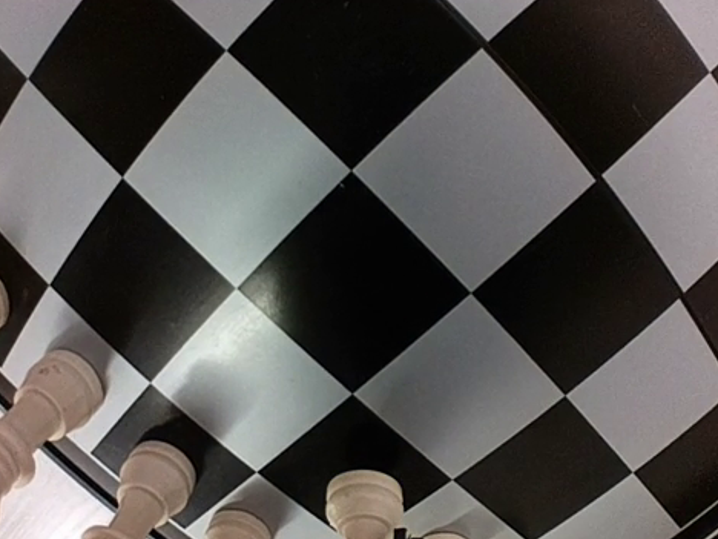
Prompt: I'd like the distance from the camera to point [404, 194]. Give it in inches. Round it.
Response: Looks like 4 in.

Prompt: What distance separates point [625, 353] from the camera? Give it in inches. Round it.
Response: Roughly 4 in.

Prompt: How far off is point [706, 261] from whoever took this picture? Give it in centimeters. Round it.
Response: Maybe 9 cm.

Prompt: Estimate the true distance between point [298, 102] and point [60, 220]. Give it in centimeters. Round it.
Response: Just about 6 cm.

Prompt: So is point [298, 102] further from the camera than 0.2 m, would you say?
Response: no

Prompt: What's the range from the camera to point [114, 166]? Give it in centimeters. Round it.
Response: About 9 cm from the camera.

